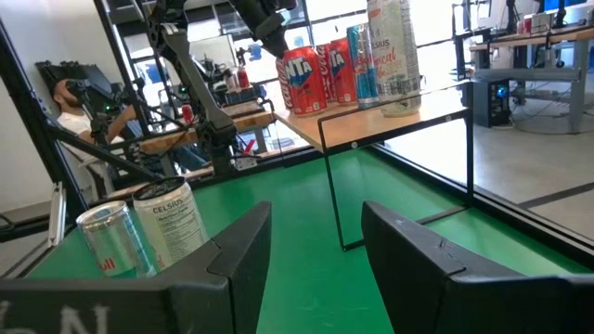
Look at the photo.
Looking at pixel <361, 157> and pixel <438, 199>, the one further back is pixel <361, 157>.
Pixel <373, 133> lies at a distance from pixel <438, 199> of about 200 millimetres.
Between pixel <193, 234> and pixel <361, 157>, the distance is 514 millimetres.
